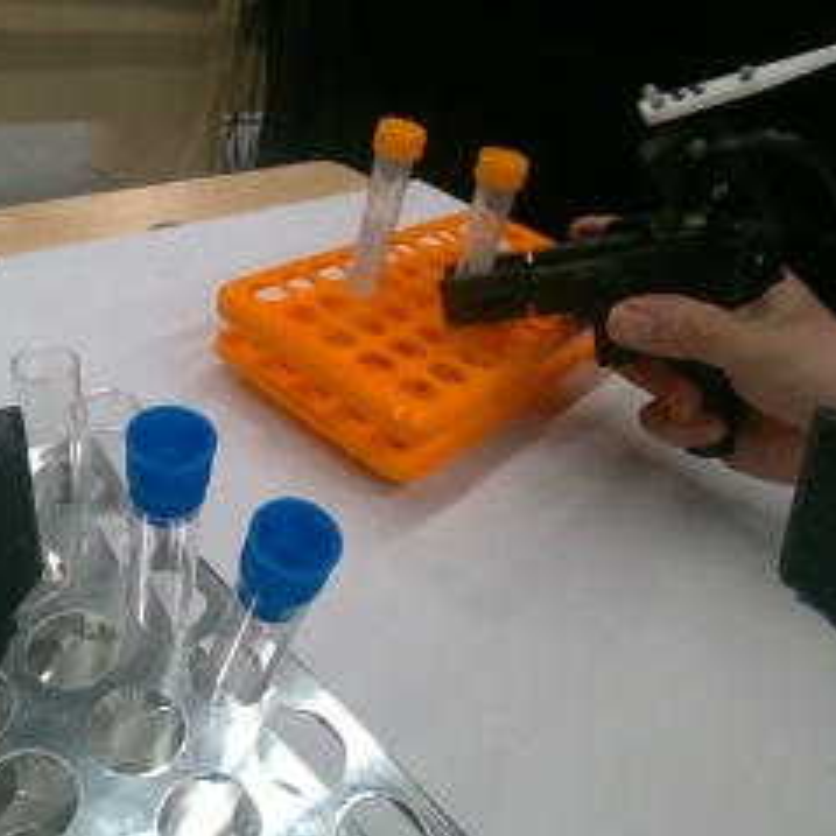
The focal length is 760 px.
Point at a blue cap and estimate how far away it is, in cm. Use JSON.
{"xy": [173, 431], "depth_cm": 14.1}
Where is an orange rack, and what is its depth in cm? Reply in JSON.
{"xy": [404, 386], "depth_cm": 32.1}
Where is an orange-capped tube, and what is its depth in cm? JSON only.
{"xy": [397, 145], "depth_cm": 32.3}
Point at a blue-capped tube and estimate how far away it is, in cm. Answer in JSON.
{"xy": [295, 543], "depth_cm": 13.3}
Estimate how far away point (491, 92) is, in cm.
125.3
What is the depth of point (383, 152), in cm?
32.7
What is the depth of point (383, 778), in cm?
15.2
